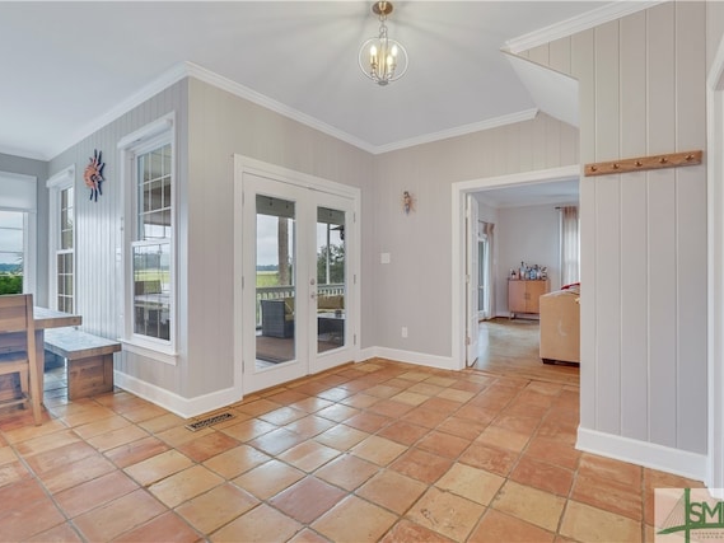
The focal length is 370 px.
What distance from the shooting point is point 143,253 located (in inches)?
134

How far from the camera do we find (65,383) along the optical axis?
3.77 m

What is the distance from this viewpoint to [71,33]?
98.4 inches

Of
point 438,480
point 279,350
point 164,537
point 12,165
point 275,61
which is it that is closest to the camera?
point 164,537

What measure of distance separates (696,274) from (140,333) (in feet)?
13.5

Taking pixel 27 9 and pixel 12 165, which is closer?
pixel 27 9

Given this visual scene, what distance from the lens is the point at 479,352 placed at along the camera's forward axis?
16.0 feet

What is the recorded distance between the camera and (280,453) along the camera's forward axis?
2.28m

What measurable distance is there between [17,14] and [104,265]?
2.21 metres

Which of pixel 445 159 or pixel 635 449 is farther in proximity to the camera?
pixel 445 159

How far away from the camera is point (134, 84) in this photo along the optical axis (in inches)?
125

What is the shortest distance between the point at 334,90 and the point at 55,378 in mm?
4030

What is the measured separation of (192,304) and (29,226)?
152 inches

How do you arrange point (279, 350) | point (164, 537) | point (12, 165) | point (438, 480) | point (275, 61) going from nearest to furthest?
point (164, 537)
point (438, 480)
point (275, 61)
point (279, 350)
point (12, 165)

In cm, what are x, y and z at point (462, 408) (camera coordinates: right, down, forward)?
(81, 110, 293)

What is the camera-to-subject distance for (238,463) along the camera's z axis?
7.13 ft

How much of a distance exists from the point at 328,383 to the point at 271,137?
239cm

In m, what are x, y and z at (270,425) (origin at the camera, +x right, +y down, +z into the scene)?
(-0.65, 1.10, 2.68)

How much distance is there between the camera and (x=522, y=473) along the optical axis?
2.00 m

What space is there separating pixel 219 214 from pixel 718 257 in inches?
127

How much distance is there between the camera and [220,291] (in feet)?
10.0

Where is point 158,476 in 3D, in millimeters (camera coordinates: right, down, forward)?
(-1103, 1114, 2061)
